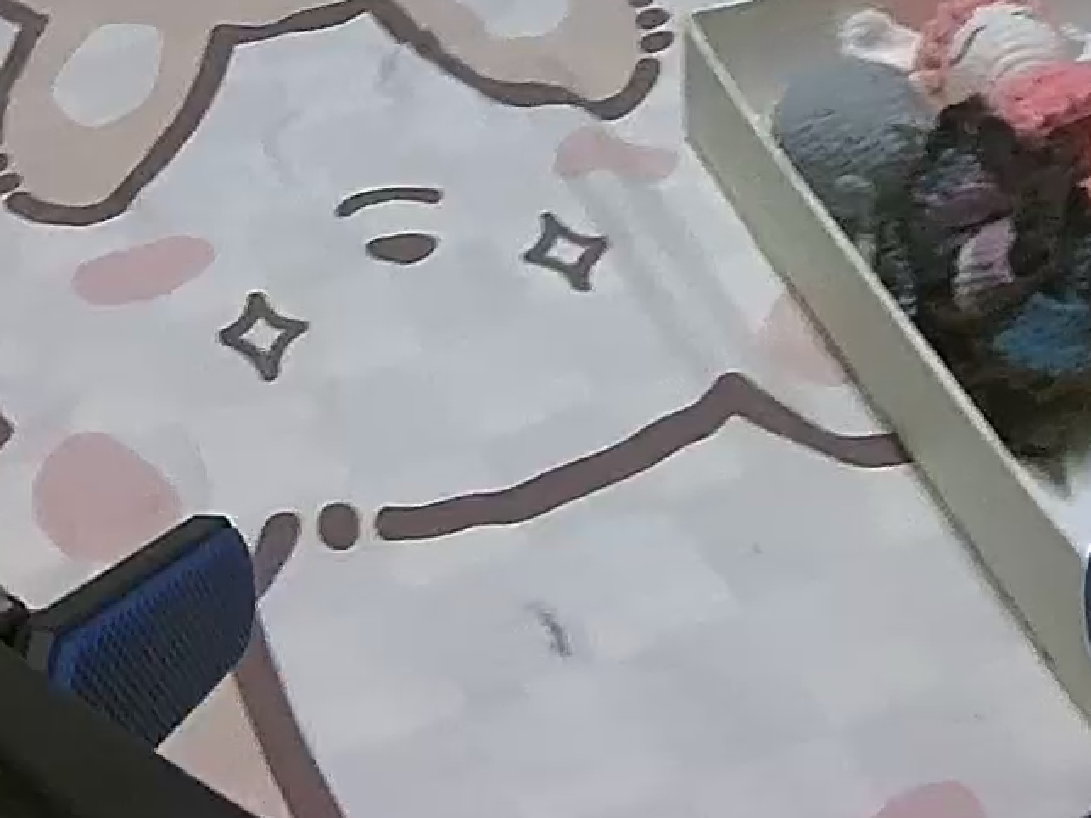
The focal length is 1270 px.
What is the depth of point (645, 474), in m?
0.343
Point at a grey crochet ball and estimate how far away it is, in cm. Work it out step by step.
Position in the image: (856, 124)
Endpoints: (811, 187), (889, 66)
Size in pixels = sqrt((889 - 811)^2 + (187 - 66)^2) = 144 px
True size ≈ 4.6 cm
Distance = focal length * true size / size in pixels = 1270 * 4.6 / 144 = 40.6 cm
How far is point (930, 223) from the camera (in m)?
0.336
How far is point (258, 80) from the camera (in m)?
0.467
